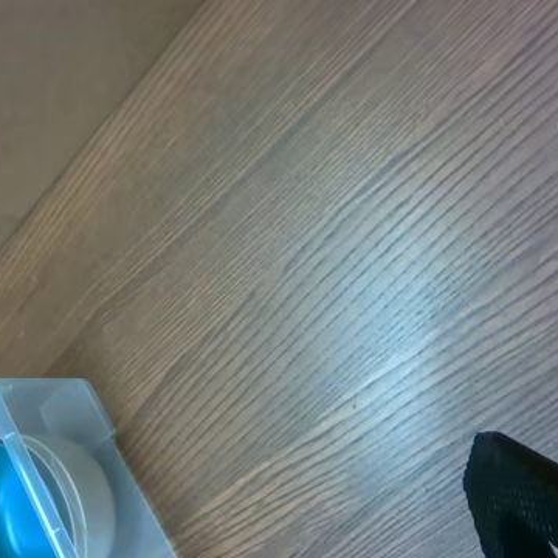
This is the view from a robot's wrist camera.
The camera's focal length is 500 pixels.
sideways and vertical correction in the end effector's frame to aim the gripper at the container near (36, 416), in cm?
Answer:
left by 17.8 cm / down by 24.8 cm
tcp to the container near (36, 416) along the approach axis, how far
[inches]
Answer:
12.1 in
